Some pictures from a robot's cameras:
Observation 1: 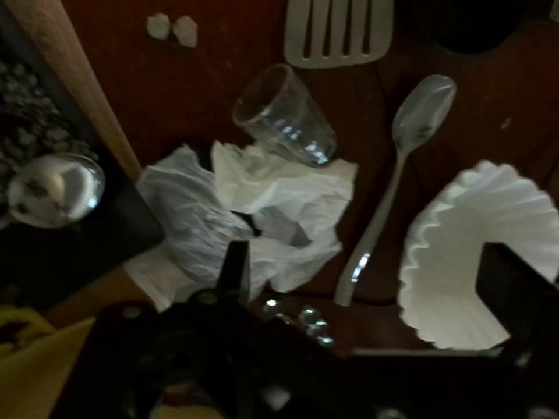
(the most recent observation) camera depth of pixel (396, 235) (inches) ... 15.2
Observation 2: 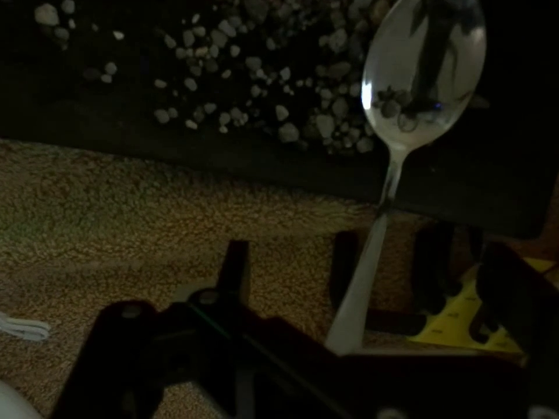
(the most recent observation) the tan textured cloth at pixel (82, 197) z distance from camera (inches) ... 8.0
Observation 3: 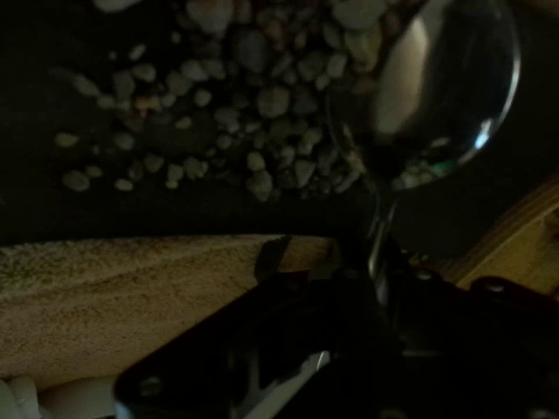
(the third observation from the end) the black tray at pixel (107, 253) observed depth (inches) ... 11.4
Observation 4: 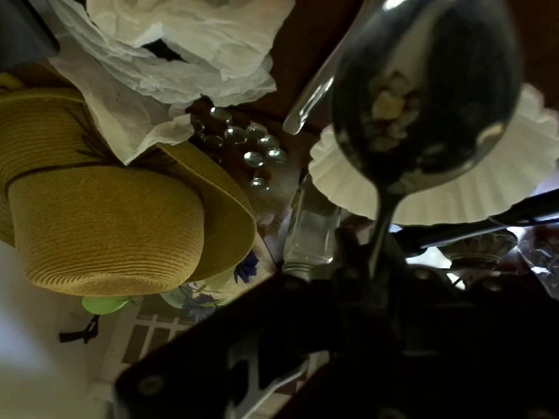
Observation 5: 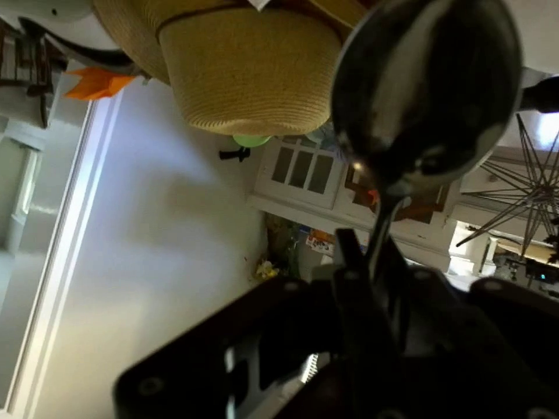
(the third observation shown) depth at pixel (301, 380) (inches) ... 4.8
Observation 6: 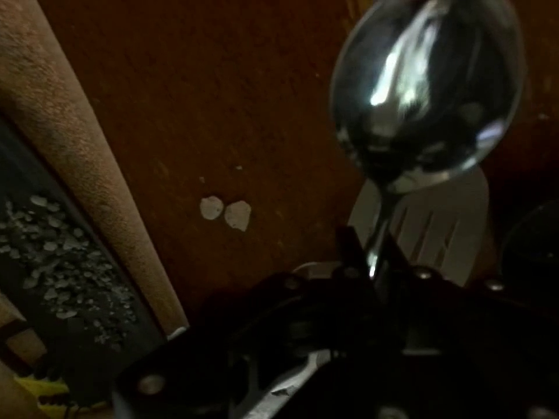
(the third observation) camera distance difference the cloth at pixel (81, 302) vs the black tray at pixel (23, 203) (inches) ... 2.8
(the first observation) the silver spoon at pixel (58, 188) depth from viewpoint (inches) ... 10.8
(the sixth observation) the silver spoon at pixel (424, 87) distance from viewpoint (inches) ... 5.0
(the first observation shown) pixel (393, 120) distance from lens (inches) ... 13.7
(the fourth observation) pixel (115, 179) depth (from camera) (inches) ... 15.3
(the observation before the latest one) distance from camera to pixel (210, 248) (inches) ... 85.4
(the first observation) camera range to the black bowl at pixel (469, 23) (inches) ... 12.6
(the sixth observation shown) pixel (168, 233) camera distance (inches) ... 11.4
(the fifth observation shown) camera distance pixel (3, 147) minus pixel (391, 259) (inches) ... 145.2
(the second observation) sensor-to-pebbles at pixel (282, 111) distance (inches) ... 7.3
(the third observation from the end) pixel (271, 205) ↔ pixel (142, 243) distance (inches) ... 6.7
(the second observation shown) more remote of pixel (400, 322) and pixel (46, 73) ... pixel (400, 322)
